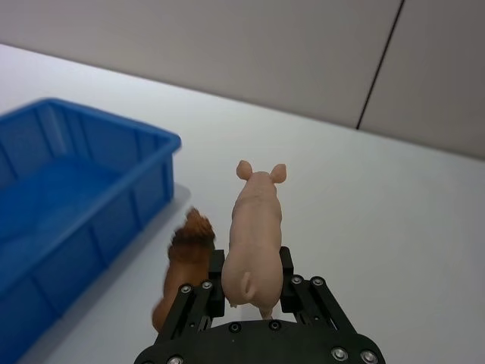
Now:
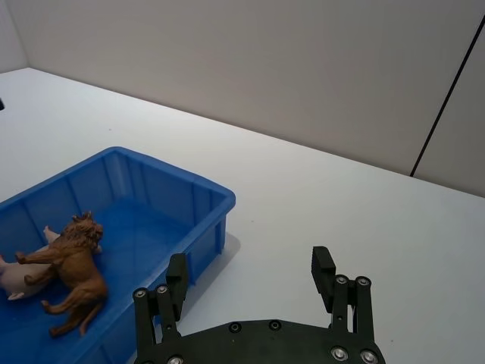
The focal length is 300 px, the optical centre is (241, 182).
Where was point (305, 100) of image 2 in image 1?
[253, 57]
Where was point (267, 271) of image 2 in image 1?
[217, 215]
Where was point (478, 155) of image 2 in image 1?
[414, 105]
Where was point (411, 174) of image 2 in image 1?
[357, 127]
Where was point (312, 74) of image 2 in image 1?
[259, 29]
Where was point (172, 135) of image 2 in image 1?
[118, 97]
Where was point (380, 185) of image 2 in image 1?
[327, 137]
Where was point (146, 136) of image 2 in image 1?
[89, 98]
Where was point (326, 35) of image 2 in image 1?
out of view
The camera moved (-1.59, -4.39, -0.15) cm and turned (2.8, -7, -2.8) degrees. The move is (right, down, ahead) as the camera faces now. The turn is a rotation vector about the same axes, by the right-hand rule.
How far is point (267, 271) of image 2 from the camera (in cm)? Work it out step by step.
In image 1: (217, 215)
Lens distortion: small
With the camera's turn undone = (217, 215) rotated by (-2.8, 7, 2.8) degrees = (252, 230)
Disparity in y = 230 − 271 = -41 px
Pixels from centre = 230 − 182 = 48 px
Depth = (focal length × move down − pixels from centre × move ahead) / disparity = (300 × (-4.39) − 48 × (-0.15)) / (-41) = (-1317 − (-7.2)) / (-41) = -1309.8 / (-41) = 31.9 cm
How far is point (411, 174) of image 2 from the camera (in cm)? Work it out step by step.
In image 1: (357, 127)
Lens distortion: small
With the camera's turn undone = (357, 127) rotated by (-2.8, 7, 2.8) degrees = (403, 146)
Disparity in y = 146 − 174 = -28 px
Pixels from centre = 146 − 182 = -36 px
Depth = (focal length × move down − pixels from centre × move ahead) / disparity = (300 × (-4.39) − (-36) × (-0.15)) / (-28) = (-1317 − 5.4) / (-28) = -1322.4 / (-28) = 47.2 cm
